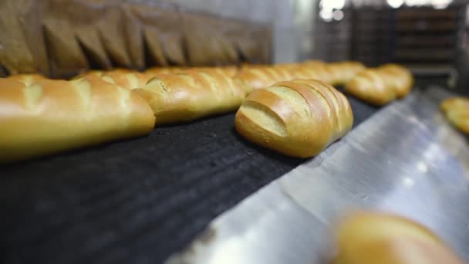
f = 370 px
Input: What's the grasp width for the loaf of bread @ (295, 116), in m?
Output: about 0.095 m
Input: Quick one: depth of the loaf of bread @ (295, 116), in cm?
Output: about 46.4 cm
